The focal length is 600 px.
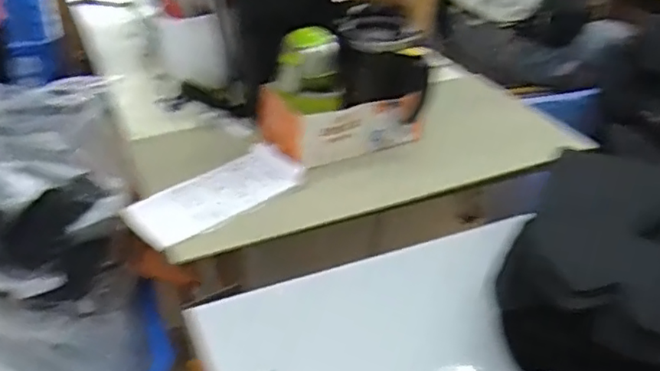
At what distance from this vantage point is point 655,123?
123.7 centimetres

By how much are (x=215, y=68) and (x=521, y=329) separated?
515 millimetres

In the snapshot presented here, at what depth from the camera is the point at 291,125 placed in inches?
27.54

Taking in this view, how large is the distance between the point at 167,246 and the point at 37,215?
143 millimetres

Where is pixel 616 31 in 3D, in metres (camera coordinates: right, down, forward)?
(0.703, -0.377, 1.478)

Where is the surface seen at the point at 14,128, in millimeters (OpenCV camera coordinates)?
(-321, -58, 613)

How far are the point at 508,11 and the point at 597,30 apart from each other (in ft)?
0.735

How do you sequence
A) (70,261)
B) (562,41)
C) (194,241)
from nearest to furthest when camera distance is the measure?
(194,241), (70,261), (562,41)

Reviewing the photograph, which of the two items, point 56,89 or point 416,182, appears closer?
point 56,89

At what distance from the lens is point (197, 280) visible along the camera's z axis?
723 mm

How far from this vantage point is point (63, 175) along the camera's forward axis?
0.623 metres

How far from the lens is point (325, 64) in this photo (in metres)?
0.697

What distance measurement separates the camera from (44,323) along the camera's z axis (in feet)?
2.129

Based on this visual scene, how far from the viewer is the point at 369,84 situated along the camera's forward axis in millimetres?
777

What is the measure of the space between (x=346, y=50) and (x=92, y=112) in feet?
1.120

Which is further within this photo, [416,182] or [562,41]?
[562,41]

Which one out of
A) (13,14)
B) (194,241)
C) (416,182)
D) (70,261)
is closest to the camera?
(194,241)

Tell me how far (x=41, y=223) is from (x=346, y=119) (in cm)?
34.3

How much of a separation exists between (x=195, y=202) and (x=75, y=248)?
0.457 feet

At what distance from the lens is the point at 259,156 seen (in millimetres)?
703

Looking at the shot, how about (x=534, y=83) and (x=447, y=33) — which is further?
(x=447, y=33)

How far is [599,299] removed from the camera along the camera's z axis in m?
0.418

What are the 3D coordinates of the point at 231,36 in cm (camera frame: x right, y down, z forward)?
(-12.7, -19.2, 77.5)
